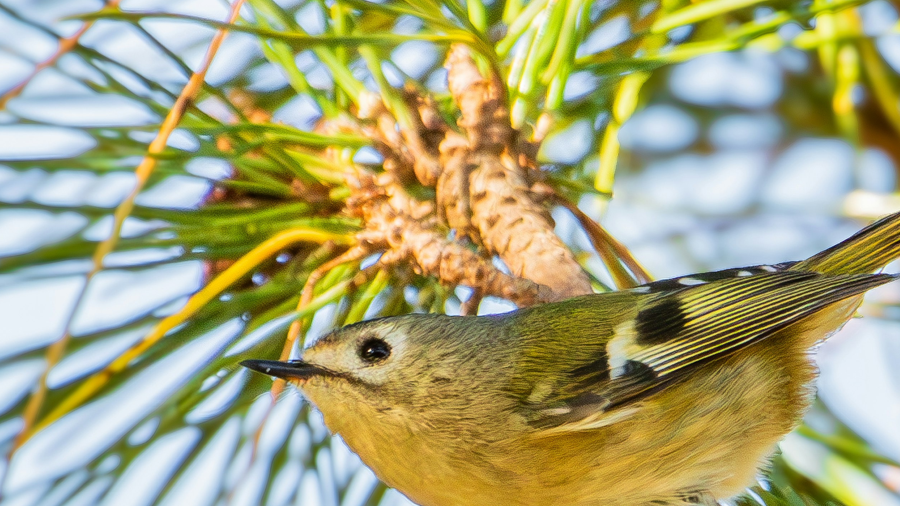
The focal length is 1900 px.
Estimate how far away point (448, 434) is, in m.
0.222
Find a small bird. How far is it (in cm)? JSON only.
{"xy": [610, 387], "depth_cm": 22.9}
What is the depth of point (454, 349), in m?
0.226
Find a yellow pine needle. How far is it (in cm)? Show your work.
Pixel: (182, 316)
Opposite edges: (20, 442), (312, 228)
Size in the image = sqrt((312 - 20)**2 + (442 - 228)**2) = 362 px
Physical size ~ 3.7 cm
Depth = focal length * physical size / size in the image = 1900 * 3.7 / 362 = 19.4 cm
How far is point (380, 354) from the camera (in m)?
0.220
